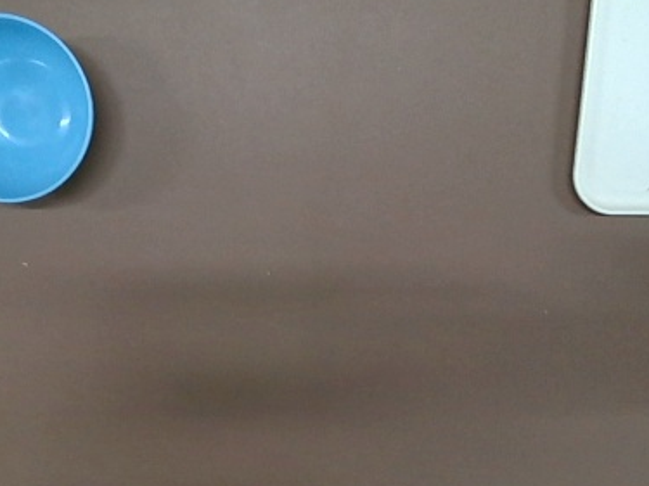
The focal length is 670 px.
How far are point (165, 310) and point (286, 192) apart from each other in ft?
0.464

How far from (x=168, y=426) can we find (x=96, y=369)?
0.266 feet

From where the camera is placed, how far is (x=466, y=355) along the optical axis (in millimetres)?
580

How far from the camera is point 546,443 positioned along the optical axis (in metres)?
0.597

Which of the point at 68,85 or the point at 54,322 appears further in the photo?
the point at 54,322

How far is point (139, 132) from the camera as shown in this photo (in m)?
0.532

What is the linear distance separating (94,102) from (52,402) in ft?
0.851

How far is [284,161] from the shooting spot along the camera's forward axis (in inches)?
21.42

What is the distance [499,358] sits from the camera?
0.582 metres

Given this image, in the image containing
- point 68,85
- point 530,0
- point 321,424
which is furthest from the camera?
point 321,424

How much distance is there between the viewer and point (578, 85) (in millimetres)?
554

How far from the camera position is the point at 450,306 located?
57.3 centimetres

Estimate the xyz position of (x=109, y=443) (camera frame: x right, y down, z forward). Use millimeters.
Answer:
(-190, 178, 568)

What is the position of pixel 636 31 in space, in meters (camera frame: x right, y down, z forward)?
(0.234, -0.159, 0.550)

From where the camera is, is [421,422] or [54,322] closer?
[54,322]

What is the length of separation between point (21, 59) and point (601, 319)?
51.1cm

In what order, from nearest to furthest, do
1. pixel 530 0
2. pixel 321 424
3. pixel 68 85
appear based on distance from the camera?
pixel 68 85 < pixel 530 0 < pixel 321 424

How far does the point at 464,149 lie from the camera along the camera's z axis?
0.554 meters

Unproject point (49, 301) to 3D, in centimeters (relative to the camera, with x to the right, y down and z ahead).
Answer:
(-23.3, 4.9, 54.5)

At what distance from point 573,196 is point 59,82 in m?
0.415

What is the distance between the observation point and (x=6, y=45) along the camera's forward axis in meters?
0.489

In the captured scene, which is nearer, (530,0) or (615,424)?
(530,0)

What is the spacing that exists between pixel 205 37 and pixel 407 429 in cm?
36.7
